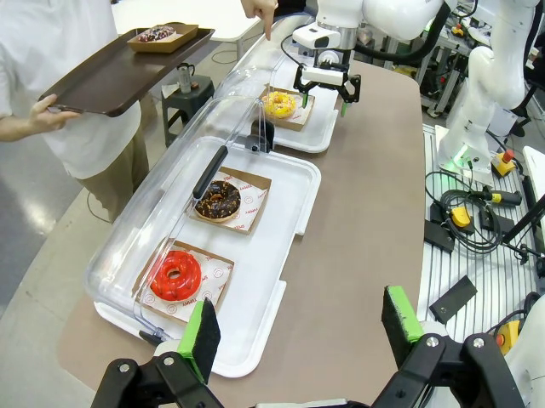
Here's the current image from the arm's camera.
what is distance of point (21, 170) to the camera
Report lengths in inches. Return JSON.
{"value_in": 65.8}
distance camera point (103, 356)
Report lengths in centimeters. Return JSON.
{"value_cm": 45.5}
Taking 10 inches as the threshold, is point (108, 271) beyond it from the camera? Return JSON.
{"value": true}
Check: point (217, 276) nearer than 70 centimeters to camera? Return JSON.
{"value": true}
